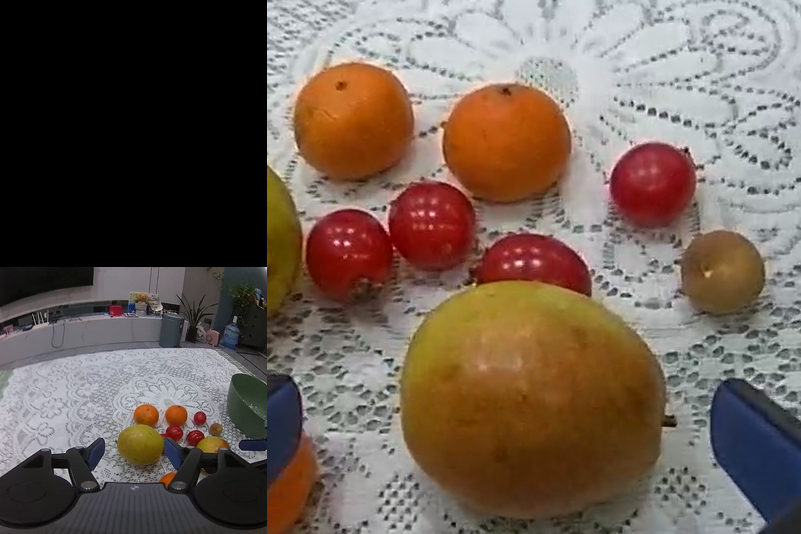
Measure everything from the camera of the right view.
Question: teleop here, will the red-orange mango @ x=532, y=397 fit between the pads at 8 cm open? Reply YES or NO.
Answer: YES

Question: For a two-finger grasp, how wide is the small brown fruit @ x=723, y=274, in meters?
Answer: Roughly 0.027 m.

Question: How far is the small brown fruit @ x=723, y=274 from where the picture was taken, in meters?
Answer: Depth: 0.218 m.

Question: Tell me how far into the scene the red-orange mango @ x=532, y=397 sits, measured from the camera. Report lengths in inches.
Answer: Around 6.4 in.

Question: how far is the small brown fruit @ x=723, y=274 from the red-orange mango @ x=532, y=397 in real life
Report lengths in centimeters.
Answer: Close to 8.4 cm.

